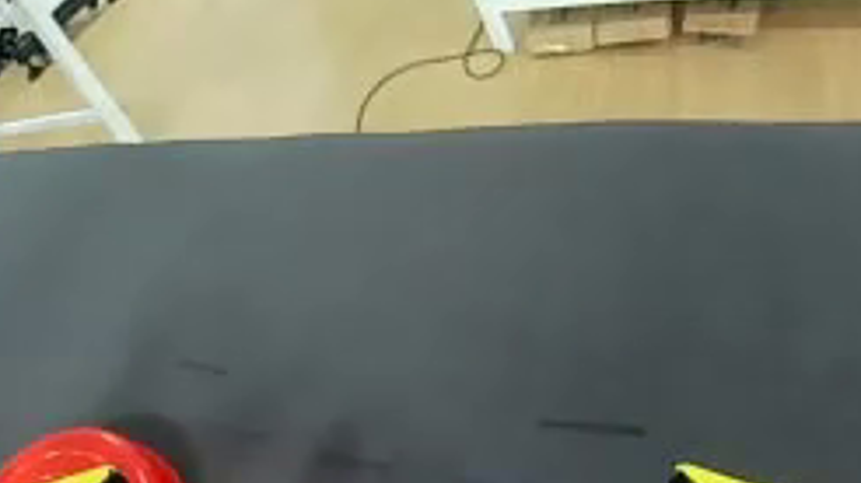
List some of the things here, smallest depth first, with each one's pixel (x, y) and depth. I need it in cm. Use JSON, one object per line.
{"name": "cardboard box", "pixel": [617, 22], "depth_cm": 155.1}
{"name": "cardboard box", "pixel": [561, 33], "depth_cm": 163.5}

